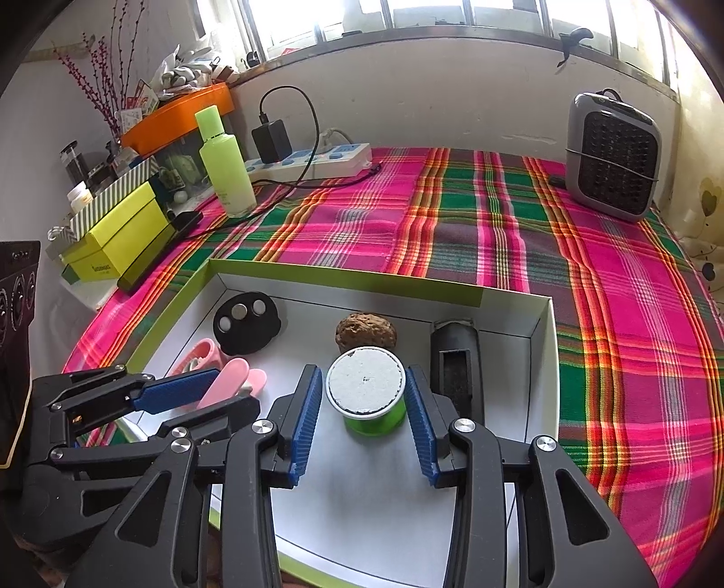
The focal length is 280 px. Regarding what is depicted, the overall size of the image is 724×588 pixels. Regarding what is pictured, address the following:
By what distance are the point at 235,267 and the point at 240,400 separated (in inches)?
4.34

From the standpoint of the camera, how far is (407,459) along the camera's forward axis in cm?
11.4

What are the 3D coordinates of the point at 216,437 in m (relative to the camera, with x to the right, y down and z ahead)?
(-0.063, 0.059, 0.102)

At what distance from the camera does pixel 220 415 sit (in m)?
0.112

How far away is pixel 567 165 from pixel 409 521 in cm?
34.5

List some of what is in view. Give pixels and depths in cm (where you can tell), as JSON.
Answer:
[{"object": "green bottle", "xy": [226, 163], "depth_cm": 27.9}, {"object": "pink case lid", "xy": [226, 382], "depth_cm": 13.3}, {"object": "orange tray", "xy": [180, 112], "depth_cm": 34.1}, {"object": "black holder", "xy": [455, 362], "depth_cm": 11.9}, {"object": "grey heater", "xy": [612, 156]}, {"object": "brown walnut-like ball", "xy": [365, 333], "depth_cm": 13.4}]

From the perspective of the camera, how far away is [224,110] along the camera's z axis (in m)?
0.429

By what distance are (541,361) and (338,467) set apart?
111mm

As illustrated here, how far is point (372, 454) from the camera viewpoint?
11.9 cm

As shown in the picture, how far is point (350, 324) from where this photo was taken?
0.451 feet

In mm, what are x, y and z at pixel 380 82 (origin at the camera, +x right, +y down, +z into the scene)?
(37, -396, 383)

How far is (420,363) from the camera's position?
14.7cm

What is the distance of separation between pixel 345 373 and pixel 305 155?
373mm

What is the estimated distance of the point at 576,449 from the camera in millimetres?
92

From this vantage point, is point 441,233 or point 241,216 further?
point 241,216

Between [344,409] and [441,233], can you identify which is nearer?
[344,409]

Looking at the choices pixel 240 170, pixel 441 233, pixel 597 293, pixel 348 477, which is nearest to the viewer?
pixel 348 477

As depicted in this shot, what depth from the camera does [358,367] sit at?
11.5cm
